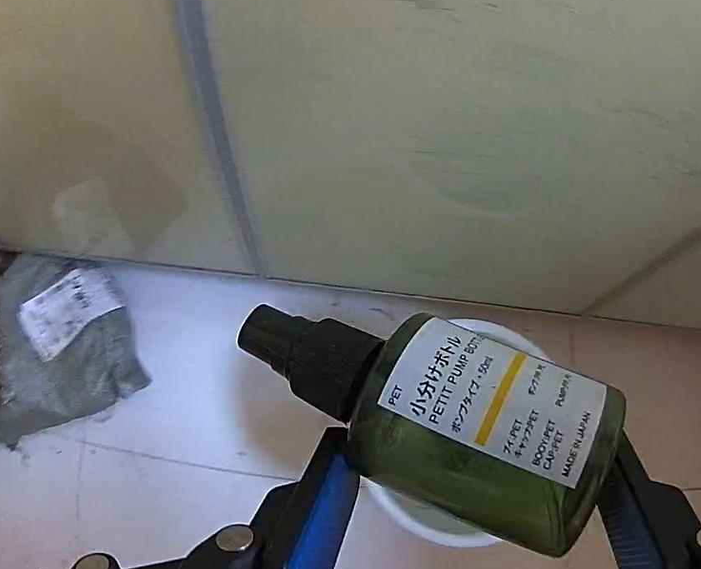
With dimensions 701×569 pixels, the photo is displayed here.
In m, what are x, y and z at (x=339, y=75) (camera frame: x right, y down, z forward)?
(-0.010, -0.116, 0.271)

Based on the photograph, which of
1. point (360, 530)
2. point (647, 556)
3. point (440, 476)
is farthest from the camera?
point (360, 530)

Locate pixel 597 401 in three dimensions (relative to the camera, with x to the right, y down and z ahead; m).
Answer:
(0.049, 0.023, 0.092)

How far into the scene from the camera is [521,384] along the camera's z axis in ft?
0.308

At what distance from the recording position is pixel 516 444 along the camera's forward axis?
0.088 meters

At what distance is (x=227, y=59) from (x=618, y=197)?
0.282 m

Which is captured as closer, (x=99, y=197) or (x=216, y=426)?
(x=99, y=197)

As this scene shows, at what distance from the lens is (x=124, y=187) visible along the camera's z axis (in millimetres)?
422

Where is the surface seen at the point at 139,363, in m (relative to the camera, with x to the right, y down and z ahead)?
(-0.241, 0.083, 0.540)

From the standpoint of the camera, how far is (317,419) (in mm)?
523

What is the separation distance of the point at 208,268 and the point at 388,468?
0.510 meters

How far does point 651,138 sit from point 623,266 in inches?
7.95

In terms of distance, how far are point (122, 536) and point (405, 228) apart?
442mm

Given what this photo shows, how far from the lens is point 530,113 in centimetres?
27.4

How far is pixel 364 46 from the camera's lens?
24.8 cm

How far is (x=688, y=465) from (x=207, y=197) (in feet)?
2.013

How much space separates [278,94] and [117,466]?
1.404 ft

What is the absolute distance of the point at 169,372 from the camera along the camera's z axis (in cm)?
53.7

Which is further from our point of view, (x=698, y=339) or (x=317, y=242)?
(x=698, y=339)

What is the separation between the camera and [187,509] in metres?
0.491

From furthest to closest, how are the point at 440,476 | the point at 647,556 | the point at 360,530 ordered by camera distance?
the point at 360,530 → the point at 440,476 → the point at 647,556

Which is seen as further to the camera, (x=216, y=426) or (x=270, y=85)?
(x=216, y=426)

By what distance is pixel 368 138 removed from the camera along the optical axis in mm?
326
